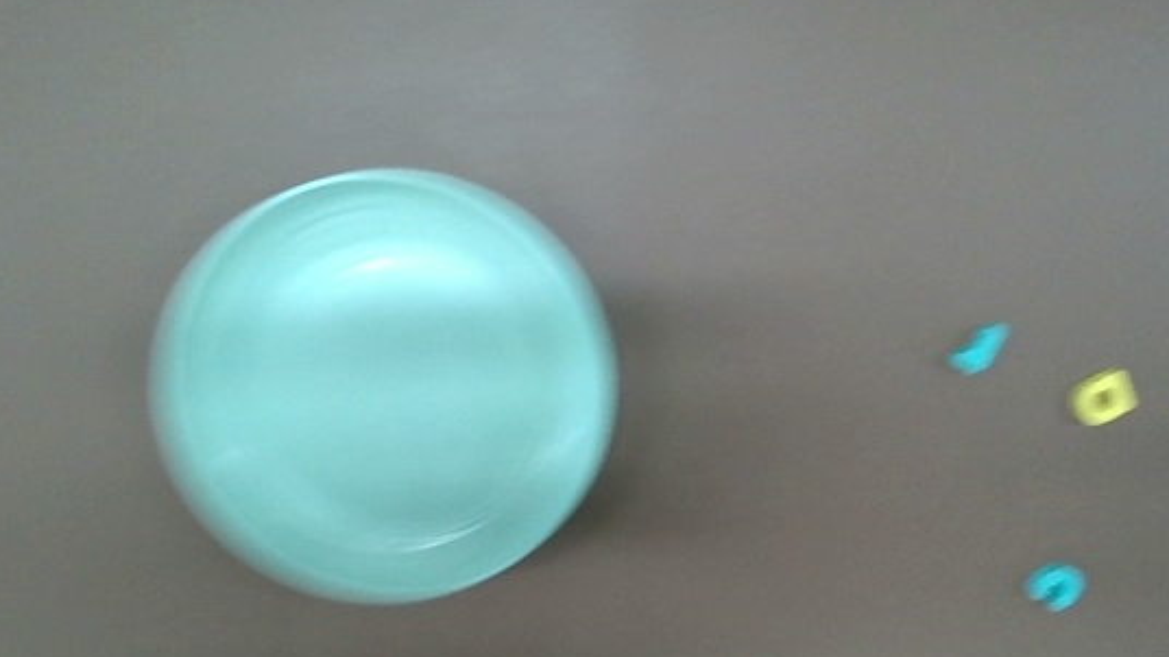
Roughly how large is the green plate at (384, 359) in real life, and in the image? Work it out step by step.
Real span ≈ 22.1 cm
Edge pixels: (164, 460), (600, 314)
Span in the image = sqrt((600 - 164)^2 + (460 - 314)^2) = 460 px
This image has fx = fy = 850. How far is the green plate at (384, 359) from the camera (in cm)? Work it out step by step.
Distance from the camera = focal length * real span / span in the image = 850 * 22.1 / 460 = 40.8 cm
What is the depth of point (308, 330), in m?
0.389
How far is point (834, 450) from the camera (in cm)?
43.6
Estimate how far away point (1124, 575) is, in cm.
47.0
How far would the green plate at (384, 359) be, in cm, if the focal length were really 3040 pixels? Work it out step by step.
Distance from the camera = focal length * real span / span in the image = 3040 * 22.1 / 460 = 146.1 cm
